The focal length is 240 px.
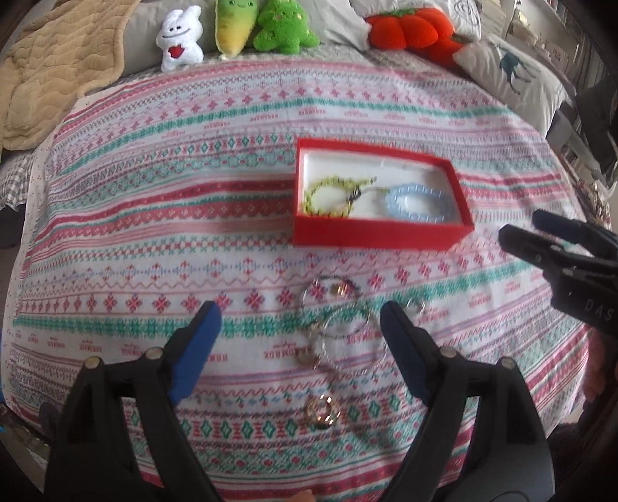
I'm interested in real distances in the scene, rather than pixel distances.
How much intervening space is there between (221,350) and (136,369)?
123 millimetres

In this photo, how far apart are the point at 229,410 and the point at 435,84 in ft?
2.006

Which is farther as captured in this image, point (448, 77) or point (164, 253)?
point (448, 77)

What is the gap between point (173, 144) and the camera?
266mm

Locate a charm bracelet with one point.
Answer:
[328,294]

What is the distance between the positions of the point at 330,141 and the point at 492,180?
30.5 centimetres

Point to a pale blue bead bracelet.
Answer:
(419,203)

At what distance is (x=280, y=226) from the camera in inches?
9.62

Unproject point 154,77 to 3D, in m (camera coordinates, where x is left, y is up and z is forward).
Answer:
(0.294, 0.339, 0.325)

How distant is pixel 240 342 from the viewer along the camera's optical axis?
183mm

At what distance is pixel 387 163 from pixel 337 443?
0.276m

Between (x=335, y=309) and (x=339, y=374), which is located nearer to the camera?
(x=339, y=374)

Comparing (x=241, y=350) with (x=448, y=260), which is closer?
(x=241, y=350)

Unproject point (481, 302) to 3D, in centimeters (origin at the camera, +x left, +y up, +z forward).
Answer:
(-20.6, -6.7, 20.4)

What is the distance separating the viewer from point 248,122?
30.9cm

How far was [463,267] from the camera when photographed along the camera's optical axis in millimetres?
225

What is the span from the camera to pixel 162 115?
0.999ft

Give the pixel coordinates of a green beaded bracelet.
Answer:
(328, 193)

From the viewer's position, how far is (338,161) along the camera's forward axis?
232mm

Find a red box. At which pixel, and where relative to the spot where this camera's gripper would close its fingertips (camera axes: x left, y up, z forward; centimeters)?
[371,238], offset (-6.7, 4.0, 8.3)

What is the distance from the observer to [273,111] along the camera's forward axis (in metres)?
0.320
